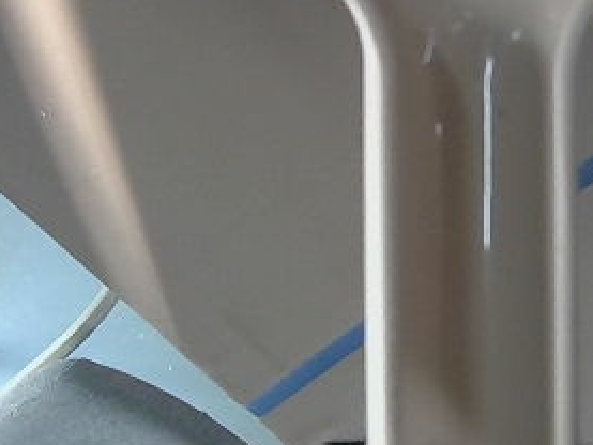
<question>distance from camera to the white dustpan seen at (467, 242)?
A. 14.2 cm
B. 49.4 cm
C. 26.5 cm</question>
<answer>A</answer>
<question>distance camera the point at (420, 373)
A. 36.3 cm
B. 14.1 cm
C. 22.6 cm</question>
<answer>B</answer>
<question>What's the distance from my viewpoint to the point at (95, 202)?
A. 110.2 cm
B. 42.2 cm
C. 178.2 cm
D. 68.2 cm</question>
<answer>B</answer>
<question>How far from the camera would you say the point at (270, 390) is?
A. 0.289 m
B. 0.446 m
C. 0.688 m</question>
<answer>B</answer>
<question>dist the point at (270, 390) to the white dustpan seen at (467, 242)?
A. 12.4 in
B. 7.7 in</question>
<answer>A</answer>
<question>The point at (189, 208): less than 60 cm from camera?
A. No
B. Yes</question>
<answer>B</answer>
